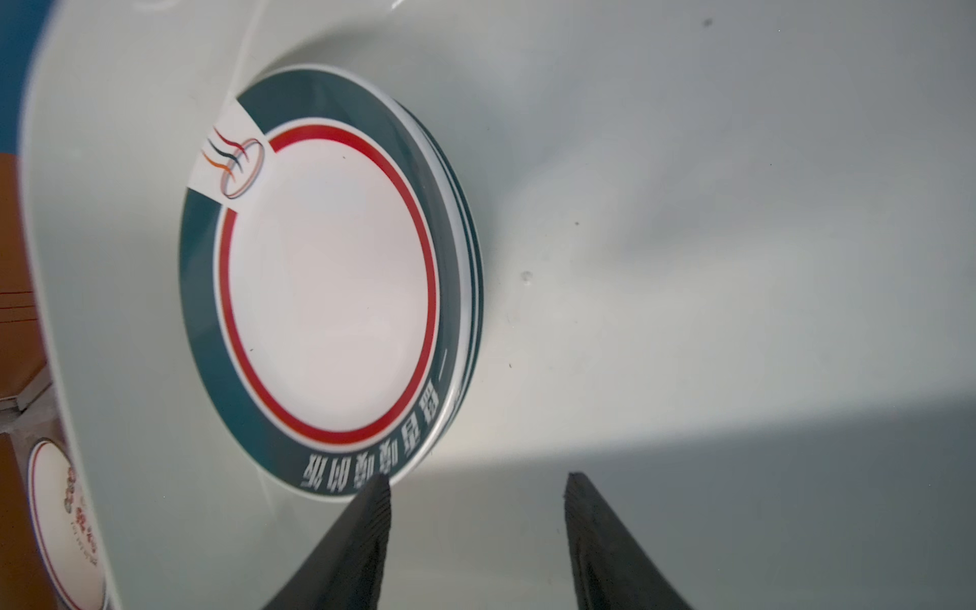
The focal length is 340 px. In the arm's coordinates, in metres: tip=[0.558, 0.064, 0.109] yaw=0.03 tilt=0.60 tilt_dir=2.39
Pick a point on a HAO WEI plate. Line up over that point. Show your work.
HAO WEI plate: pixel (330, 268)
Going straight down, the gripper lands at: (541, 402)
Gap right in the image ≈ -0.103 m
Gap up in the image ≈ 0.059 m
Image right, in the arm's axes = (cos(yaw), sin(yaw)) = (cos(0.03), sin(0.03)) = (1.000, 0.030)
Image up, in the arm's axes = (-sin(yaw), cos(yaw)) = (-0.030, 1.000)
Move = gap right × image right + gap up × image up = -0.103 × (1.000, 0.030) + 0.059 × (-0.030, 1.000) = (-0.105, 0.056) m
Target = tip + move = (0.558, 0.064) + (-0.105, 0.056) = (0.453, 0.120) m
Distance to move = √((-0.105)² + 0.056²) = 0.119 m
Lined up before the move (within 0.02 m)? 0.119 ≥ 0.02, so no
